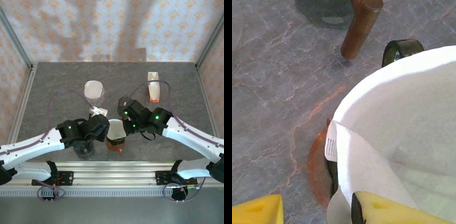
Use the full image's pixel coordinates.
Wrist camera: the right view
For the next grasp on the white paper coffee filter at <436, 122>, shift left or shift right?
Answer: Right
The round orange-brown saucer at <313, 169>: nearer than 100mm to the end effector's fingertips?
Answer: Nope
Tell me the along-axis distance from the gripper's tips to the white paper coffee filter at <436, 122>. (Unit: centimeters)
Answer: About 5cm
